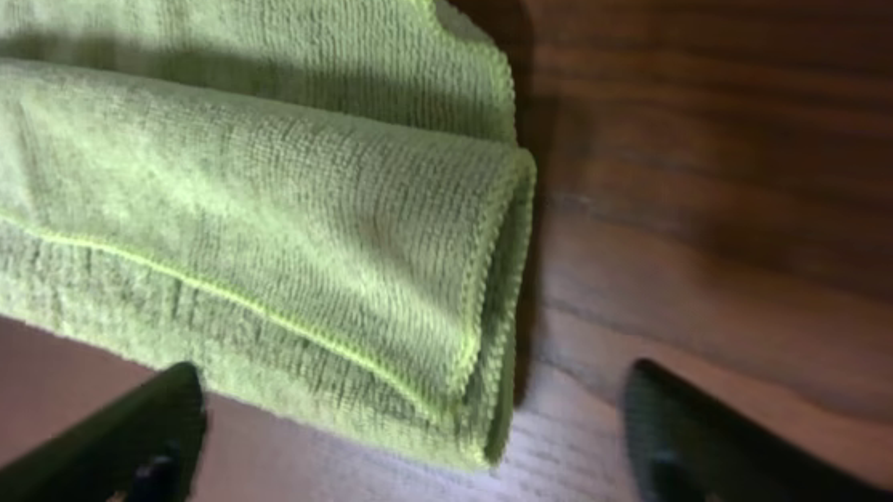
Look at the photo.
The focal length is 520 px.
### From the tips of the fingers, how far forward along the approach axis is the green cloth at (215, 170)? Reply in plain English.
Approx. 5.4 centimeters.

### Is the green cloth sitting left or right of the fingertips? Reply in plain English.
Left for the green cloth.

